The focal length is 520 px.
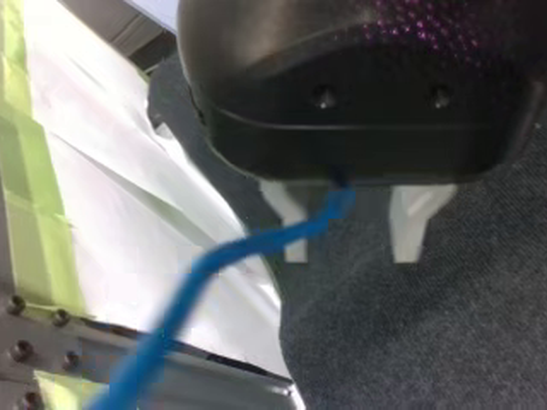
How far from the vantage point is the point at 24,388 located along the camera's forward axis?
25.8 cm

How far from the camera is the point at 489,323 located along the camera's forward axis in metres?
0.492

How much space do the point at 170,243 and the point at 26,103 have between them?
0.180m

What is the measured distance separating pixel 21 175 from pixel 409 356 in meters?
0.386

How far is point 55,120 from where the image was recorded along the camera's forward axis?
1.641 feet

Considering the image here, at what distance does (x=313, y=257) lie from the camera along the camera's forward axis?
2.331 feet

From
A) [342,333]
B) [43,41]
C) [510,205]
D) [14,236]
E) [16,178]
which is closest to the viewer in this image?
[14,236]

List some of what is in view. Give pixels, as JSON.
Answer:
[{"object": "blue cable", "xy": [272, 245]}]

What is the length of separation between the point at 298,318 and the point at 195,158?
0.358m

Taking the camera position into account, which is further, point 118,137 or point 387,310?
point 118,137

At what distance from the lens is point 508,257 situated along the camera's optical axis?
0.507 metres

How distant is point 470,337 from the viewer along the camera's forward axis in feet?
1.629

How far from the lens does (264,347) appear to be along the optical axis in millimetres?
550

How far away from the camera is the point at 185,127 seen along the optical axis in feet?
2.863

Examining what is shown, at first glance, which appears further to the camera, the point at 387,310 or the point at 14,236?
the point at 387,310

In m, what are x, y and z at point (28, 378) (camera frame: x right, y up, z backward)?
(-0.121, -0.086, -0.265)

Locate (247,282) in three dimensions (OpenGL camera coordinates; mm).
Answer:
(-34, -100, -671)

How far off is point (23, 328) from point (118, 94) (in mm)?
562
